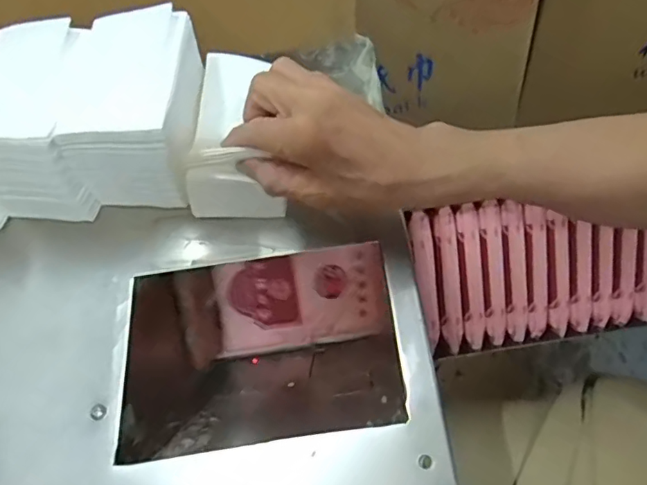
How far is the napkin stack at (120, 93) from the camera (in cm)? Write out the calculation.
Edge pixels: (129, 11), (129, 207)
True span ≈ 13.9 cm
Span in pixels = 207 - 11 = 196 px
Focal length ≈ 530 px
Depth = focal length · true span / span in pixels = 530 · 13.9 / 196 = 37.6 cm
